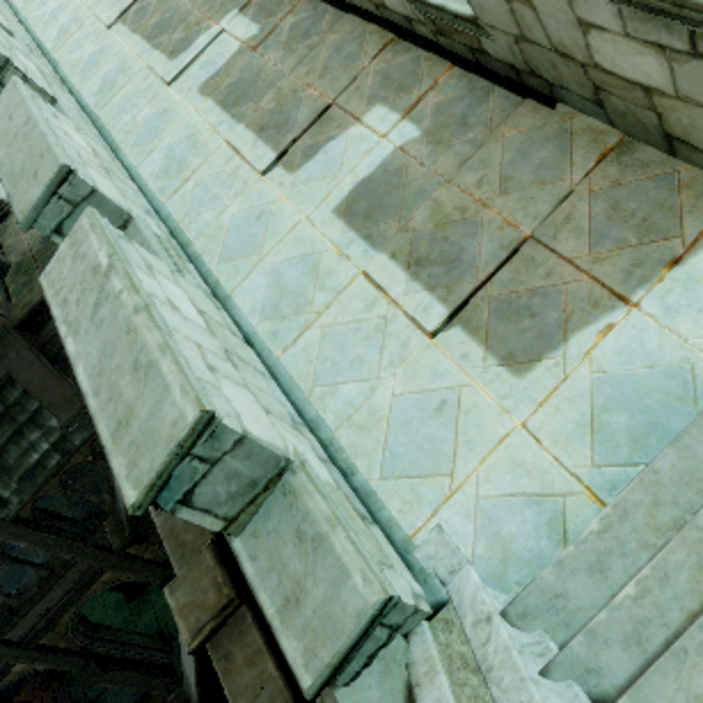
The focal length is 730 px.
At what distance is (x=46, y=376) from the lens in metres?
15.5

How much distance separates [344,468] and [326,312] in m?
1.21

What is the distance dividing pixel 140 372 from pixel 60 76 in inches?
300

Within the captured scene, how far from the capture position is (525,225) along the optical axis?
4690 mm

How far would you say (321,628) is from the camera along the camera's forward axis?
3.76m

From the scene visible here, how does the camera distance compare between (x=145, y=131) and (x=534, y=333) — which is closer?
(x=534, y=333)

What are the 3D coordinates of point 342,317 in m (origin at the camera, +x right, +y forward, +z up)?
(-0.07, 5.23, 0.28)

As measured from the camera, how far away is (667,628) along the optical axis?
3.10 m

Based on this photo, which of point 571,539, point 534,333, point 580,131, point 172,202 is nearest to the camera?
point 571,539

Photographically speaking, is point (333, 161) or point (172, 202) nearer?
point (333, 161)

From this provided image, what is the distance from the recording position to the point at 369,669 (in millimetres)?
3950

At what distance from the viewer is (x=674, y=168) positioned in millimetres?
4315

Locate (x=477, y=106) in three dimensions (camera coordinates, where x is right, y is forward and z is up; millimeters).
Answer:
(962, 5399, 1894)

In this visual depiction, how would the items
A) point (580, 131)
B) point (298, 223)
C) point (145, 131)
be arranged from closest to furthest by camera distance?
point (580, 131)
point (298, 223)
point (145, 131)

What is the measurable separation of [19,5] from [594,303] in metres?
12.4

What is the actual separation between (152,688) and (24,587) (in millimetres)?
5897

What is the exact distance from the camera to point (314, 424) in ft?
16.1

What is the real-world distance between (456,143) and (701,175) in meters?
1.79

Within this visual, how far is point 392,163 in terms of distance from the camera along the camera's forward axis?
18.4ft

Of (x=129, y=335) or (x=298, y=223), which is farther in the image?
(x=298, y=223)

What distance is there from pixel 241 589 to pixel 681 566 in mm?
7478

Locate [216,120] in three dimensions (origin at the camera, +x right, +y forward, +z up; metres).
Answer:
(-1.39, 7.23, 2.40)

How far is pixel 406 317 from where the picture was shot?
194 inches
